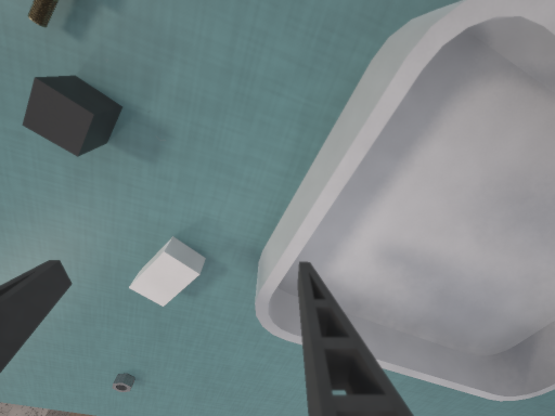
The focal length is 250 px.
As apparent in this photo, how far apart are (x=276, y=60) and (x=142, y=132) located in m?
0.08

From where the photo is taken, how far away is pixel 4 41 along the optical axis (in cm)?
10.9

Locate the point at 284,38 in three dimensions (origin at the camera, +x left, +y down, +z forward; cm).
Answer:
(-0.3, -7.3, 10.9)

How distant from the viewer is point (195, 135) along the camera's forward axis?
0.13 m

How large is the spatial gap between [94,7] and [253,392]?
1.036ft

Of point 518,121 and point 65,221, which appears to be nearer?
point 518,121

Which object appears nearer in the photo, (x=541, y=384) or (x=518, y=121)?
(x=518, y=121)

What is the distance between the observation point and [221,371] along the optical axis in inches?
9.32

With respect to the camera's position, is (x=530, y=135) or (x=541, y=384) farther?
(x=541, y=384)

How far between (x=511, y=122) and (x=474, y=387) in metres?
0.19

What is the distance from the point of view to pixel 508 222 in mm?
152

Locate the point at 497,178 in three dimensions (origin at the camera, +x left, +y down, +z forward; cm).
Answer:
(-12.0, -1.6, 13.8)

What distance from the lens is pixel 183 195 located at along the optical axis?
146 mm

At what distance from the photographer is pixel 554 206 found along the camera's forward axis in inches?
5.78

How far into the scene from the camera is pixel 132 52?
11.1cm

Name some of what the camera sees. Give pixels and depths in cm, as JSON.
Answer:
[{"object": "tray", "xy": [438, 205], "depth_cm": 14.6}, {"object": "nut", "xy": [124, 382], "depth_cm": 23.1}, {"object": "block", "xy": [71, 113], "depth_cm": 10.2}]

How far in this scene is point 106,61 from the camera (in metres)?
0.11

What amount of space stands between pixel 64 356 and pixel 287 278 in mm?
220
